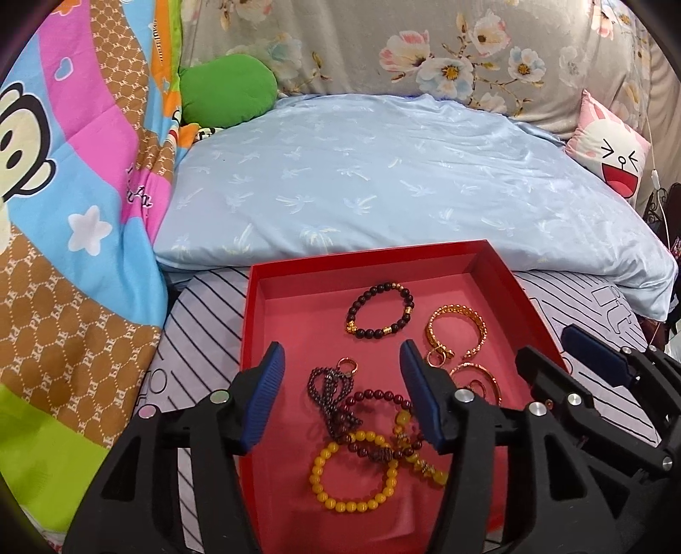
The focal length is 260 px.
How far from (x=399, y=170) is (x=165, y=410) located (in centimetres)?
42.1

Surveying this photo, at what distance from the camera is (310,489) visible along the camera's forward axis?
0.453 ft

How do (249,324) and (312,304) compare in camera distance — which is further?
(312,304)

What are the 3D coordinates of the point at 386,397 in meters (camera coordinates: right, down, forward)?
(0.033, 0.088, 0.176)

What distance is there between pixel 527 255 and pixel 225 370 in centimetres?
34.3

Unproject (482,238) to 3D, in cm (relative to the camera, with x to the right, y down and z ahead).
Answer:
(16.0, -4.3, 26.2)

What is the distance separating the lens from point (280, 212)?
290 mm

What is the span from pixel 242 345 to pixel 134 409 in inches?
5.90

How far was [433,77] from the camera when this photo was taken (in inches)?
27.14

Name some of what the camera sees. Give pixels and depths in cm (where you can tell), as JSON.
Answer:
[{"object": "yellow bead bracelet", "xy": [356, 480]}, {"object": "pale blue pillow", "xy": [383, 179], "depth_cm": 34.9}, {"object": "purple bead strand", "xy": [330, 394]}, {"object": "dark red bead string", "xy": [387, 396]}, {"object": "dark bead bracelet", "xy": [381, 311]}]

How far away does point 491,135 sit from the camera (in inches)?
22.28

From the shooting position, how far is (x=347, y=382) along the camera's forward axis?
0.194m

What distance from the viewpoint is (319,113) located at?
0.640m

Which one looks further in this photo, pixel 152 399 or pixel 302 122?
pixel 302 122

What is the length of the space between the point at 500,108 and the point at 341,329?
3.497 feet

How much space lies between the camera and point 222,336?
22.7 cm

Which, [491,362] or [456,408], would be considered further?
[491,362]

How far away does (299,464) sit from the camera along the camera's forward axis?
5.95 inches
